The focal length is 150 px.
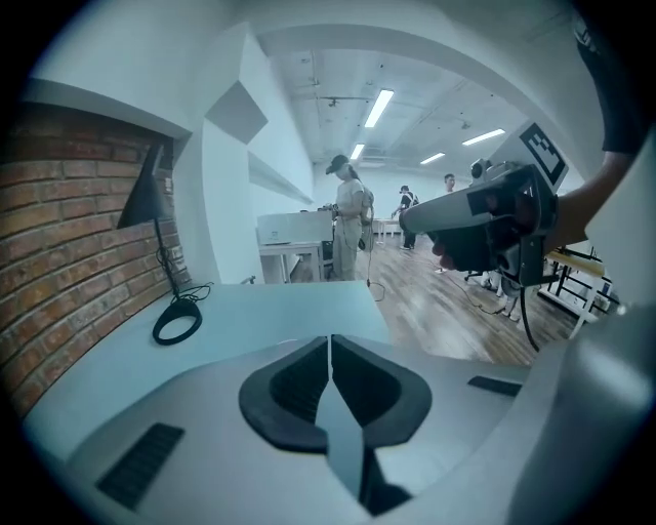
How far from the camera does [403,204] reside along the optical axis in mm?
3646

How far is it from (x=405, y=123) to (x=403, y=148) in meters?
1.508

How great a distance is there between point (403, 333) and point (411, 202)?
3.377 m

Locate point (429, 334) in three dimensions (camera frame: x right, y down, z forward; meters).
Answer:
(0.874, 0.660, 1.148)

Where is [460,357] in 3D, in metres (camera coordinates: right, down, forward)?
(0.995, 0.747, 0.857)

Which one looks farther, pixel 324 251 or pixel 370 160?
pixel 370 160

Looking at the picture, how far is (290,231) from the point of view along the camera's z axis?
1256 millimetres

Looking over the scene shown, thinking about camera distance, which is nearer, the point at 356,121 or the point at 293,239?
the point at 293,239

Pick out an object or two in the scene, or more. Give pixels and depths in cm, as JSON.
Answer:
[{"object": "person", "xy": [351, 215], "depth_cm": 153.7}]

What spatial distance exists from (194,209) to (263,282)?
663mm

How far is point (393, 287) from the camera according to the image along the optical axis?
204.0 cm

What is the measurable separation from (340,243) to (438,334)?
4.235 ft

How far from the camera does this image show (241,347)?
0.273 metres

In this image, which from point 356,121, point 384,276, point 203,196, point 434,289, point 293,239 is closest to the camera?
point 203,196

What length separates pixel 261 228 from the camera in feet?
4.058

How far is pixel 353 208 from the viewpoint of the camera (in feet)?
4.879

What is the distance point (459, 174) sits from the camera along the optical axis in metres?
4.747

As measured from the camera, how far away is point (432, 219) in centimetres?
12.4
